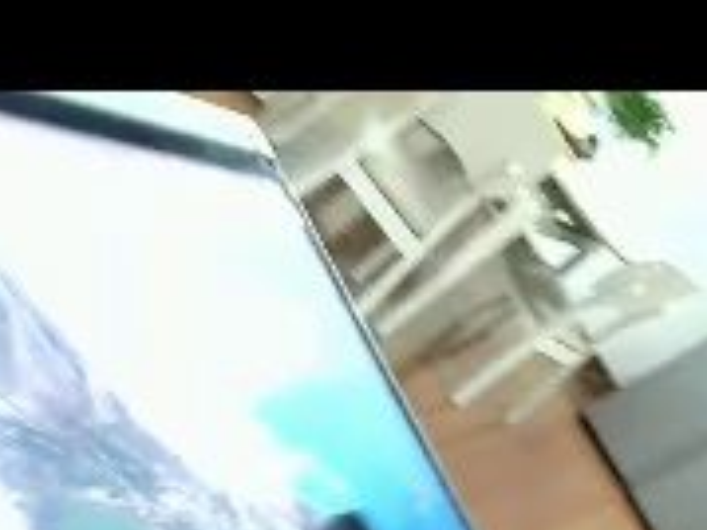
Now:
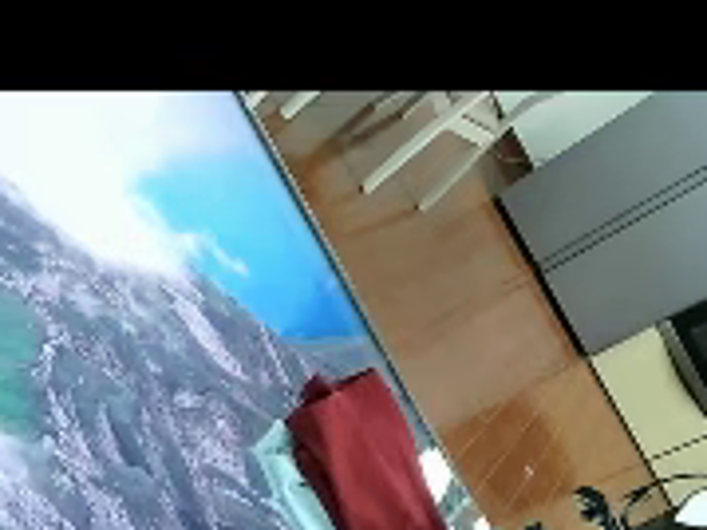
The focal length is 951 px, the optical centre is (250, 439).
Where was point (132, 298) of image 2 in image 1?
[239, 520]
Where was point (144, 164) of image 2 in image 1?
[255, 389]
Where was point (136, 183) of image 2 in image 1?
[248, 408]
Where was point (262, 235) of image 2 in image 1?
[364, 457]
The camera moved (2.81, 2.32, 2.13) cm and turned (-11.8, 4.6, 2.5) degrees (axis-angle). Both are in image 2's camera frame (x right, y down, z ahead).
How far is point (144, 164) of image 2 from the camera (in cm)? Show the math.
Same point in image 1: (255, 389)
Lens distortion: small
Without the rotation = (255, 389) rotated by (11.8, -4.6, -2.5) degrees = (171, 189)
Parallax in x = 171 - 144 = 27 px
Pixels from centre = 171 - 250 = -79 px
Depth = (focal length × move right - pixels from centre × move ahead) / parallax = (951 × 2.81 - (-79) × 2.13) / 27 = (2672.31 - (-168.27)) / 27 = 2840.58 / 27 = 105.2 cm
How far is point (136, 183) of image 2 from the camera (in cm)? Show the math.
Same point in image 1: (248, 408)
Lens distortion: small
Without the rotation = (248, 408) rotated by (11.8, -4.6, -2.5) degrees = (164, 209)
Parallax in x = 164 - 136 = 28 px
Pixels from centre = 164 - 250 = -86 px
Depth = (focal length × move right - pixels from centre × move ahead) / parallax = (951 × 2.81 - (-86) × 2.13) / 28 = (2672.31 - (-183.18)) / 28 = 2855.49 / 28 = 102.0 cm
